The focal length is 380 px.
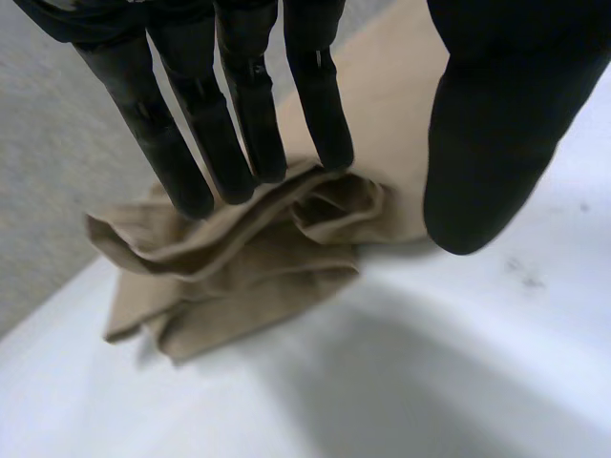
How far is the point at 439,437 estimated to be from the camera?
0.17 metres

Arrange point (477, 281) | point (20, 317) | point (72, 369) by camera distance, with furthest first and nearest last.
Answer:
point (20, 317)
point (72, 369)
point (477, 281)

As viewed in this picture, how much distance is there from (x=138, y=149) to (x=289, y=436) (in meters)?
0.64

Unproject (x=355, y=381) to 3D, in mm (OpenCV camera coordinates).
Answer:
(27, 82, 207)

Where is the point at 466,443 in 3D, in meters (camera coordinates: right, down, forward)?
(0.069, 0.092, 0.161)

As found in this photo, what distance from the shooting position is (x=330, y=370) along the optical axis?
21.9cm

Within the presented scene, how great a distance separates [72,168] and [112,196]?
0.08 metres

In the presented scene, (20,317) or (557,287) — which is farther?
(20,317)

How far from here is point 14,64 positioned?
580 mm

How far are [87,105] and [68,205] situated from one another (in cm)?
17.7

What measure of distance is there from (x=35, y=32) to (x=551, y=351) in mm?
775

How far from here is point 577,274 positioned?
18.9 cm

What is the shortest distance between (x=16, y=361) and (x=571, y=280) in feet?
2.09

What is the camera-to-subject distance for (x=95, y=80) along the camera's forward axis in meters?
0.64

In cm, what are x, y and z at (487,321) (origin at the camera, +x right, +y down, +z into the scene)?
(9.5, 4.7, 19.5)

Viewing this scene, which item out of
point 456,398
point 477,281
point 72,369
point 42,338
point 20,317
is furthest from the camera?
point 20,317

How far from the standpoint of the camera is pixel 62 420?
1.068ft

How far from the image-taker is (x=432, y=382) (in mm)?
186

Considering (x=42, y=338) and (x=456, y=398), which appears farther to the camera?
(x=42, y=338)

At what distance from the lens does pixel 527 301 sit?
0.19 metres

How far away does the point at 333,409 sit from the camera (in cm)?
20.1

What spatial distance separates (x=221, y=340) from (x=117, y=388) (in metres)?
0.11

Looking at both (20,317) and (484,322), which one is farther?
(20,317)
